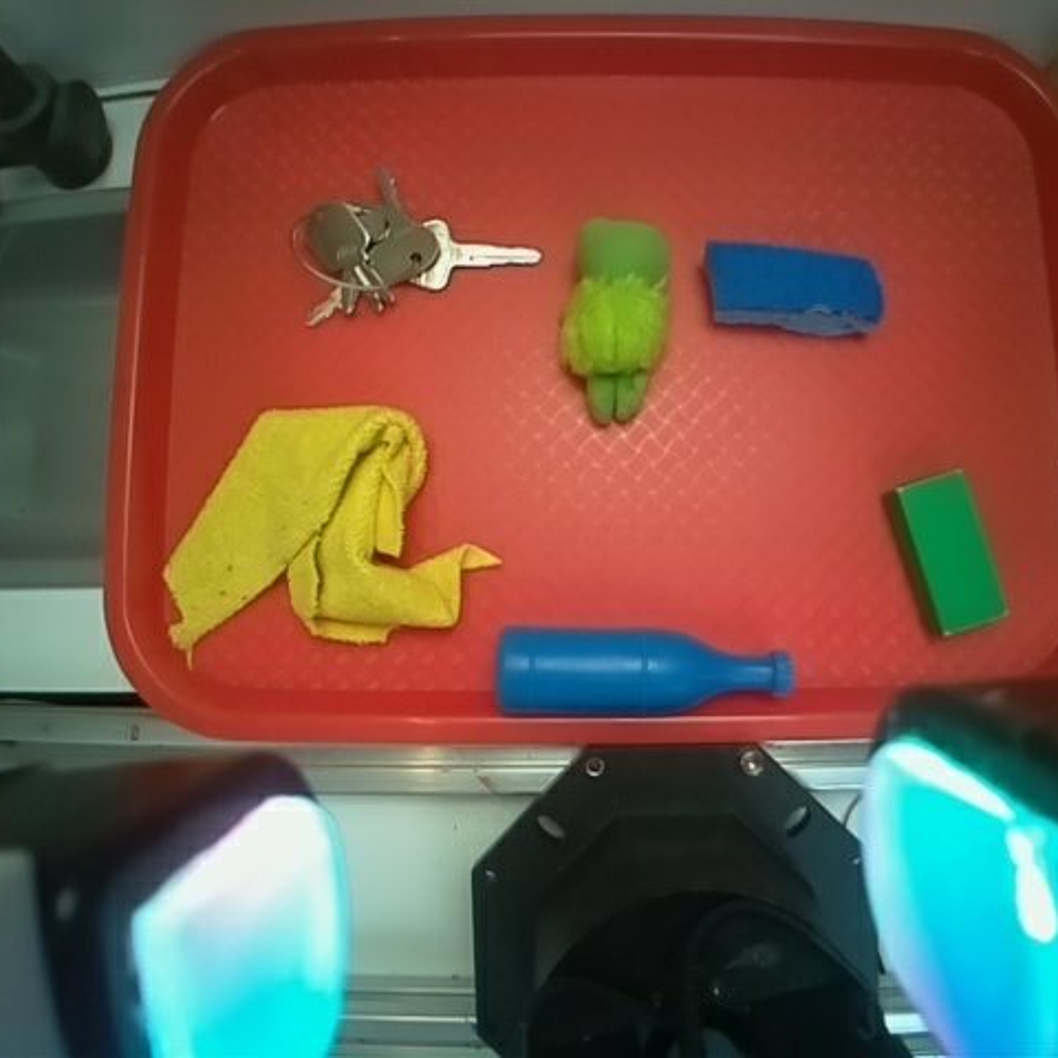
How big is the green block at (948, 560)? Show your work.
Physical span ≈ 6.2 cm
Opposite edges: (923, 481), (971, 630)
Apparent span = √((971 − 923)² + (630 − 481)²) = 157 px
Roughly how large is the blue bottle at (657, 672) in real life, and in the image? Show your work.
Physical span ≈ 11.2 cm
Opposite edges: (497, 672), (794, 672)
Apparent span = 794 − 497 = 297 px
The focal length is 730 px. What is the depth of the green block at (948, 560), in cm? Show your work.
Depth = focal length × physical span ÷ apparent span = 730 × 6.2 ÷ 157 = 28.8 cm
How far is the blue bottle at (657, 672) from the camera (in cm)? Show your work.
Depth = focal length × physical span ÷ apparent span = 730 × 11.2 ÷ 297 = 27.5 cm
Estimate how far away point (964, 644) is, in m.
0.295
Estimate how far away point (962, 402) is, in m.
0.304
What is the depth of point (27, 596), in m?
0.304
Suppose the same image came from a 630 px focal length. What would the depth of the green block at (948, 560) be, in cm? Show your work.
Depth = focal length × physical span ÷ apparent span = 630 × 6.2 ÷ 157 = 24.9 cm
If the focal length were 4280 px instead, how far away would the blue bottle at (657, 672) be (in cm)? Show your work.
Depth = focal length × physical span ÷ apparent span = 4280 × 11.2 ÷ 297 = 161.4 cm
